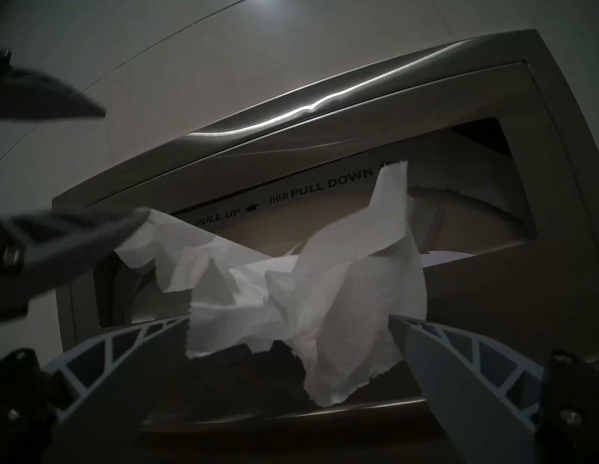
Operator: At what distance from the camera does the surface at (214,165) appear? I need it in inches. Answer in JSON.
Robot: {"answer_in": 8.0}
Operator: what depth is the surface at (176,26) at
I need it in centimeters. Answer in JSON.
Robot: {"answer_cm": 24.8}
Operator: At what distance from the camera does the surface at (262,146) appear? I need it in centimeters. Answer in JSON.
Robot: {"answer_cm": 19.5}
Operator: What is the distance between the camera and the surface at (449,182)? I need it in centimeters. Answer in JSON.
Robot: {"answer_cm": 19.5}
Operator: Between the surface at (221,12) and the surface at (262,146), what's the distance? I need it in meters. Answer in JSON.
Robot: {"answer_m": 0.152}
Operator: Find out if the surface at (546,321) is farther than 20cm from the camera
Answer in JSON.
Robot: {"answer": false}
